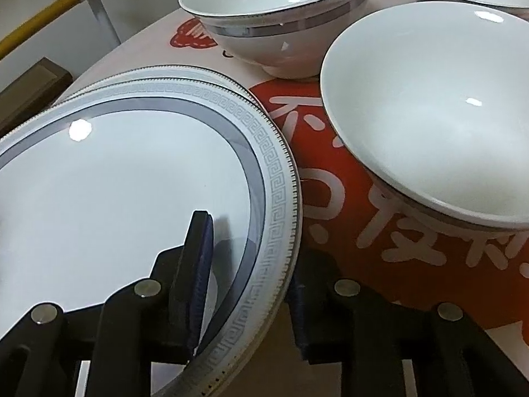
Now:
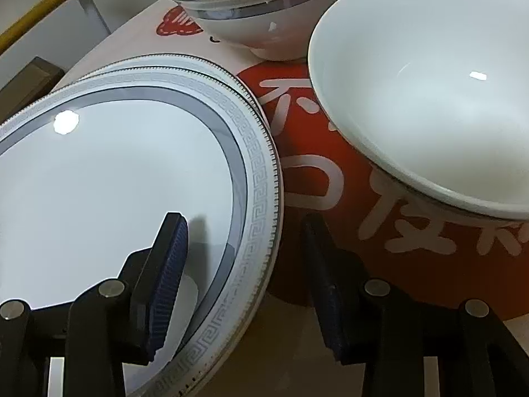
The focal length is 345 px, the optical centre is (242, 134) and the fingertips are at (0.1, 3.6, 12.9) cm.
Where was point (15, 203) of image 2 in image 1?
[29, 203]
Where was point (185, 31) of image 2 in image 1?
[199, 44]
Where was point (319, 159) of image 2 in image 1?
[323, 173]
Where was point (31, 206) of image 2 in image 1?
[42, 206]
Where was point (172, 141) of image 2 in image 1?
[189, 151]
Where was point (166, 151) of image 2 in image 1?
[178, 160]
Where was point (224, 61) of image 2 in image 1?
[237, 76]
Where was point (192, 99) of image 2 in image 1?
[210, 111]
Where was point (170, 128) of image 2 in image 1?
[187, 139]
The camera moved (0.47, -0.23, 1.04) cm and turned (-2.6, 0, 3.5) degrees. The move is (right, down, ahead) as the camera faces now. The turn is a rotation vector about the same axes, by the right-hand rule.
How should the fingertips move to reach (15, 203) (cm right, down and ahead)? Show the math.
Match in image 1: (29, 203)
Lens distortion: too large to triangulate
Depth ≈ 16.7 cm
Right of the camera ≈ -13.3 cm
Down from the camera ≈ 4.0 cm
Offset = (right, down, depth) − fingertips = (-13.3, 4.0, 16.7) − (0.1, 3.6, 12.9) = (-13.4, 0.4, 3.8) cm
Between the fingers? no
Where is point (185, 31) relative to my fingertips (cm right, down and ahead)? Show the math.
Match in image 1: (199, 44)
Lens distortion: small
Without the rotation = (199, 44) rotated by (2.6, 0, -3.5) degrees = (192, 30)
Parallax in x = 192 − 185 = 7 px, too small to triangulate
Depth ≈ 26.6 cm
Right of the camera ≈ -4.6 cm
Down from the camera ≈ -8.3 cm
Offset = (right, down, depth) − fingertips = (-4.6, -8.3, 26.6) − (0.1, 3.6, 12.9) = (-4.7, -11.9, 13.7) cm
Between the fingers? no
